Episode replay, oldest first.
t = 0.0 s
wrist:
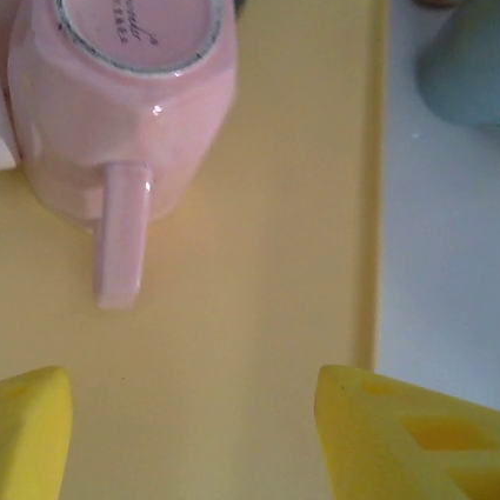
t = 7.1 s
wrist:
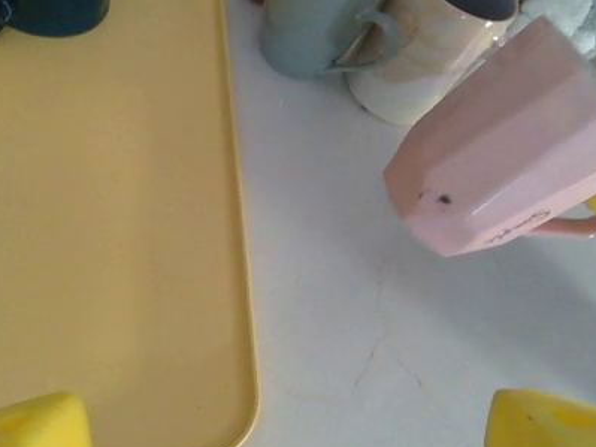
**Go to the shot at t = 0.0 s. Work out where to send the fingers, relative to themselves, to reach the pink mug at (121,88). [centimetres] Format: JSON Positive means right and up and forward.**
{"right_cm": -1.9, "up_cm": 4.9, "forward_cm": 5.6}

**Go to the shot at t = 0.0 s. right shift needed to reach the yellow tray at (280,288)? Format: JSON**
{"value": true}

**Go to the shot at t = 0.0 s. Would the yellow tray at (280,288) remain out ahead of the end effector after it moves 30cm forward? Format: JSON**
{"value": false}

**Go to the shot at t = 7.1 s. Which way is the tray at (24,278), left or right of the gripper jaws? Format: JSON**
{"value": "left"}

